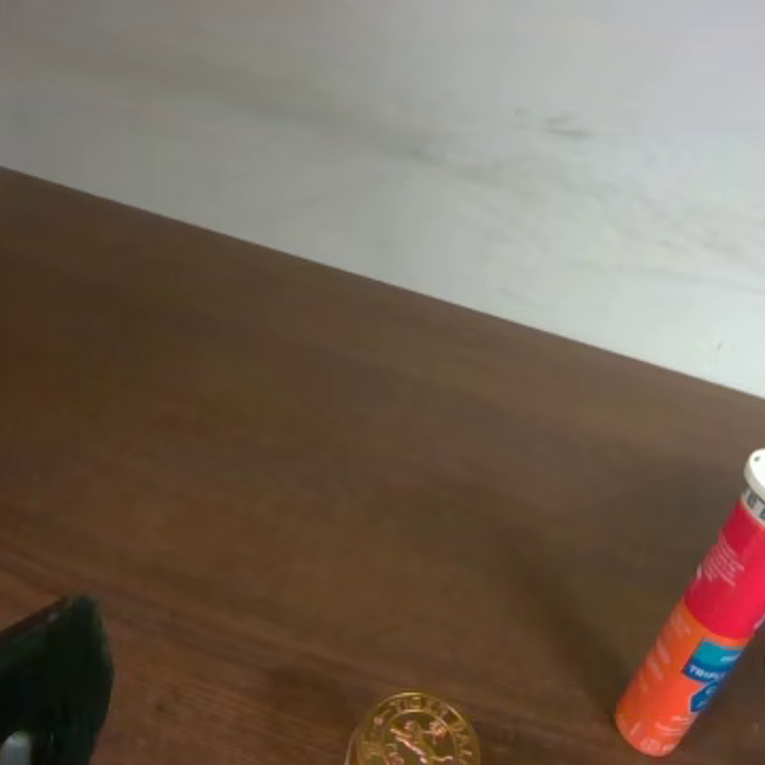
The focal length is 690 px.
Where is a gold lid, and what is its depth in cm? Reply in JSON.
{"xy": [415, 732], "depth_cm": 26.1}
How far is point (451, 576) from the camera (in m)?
0.341
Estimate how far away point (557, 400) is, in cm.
52.3
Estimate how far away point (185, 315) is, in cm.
50.3
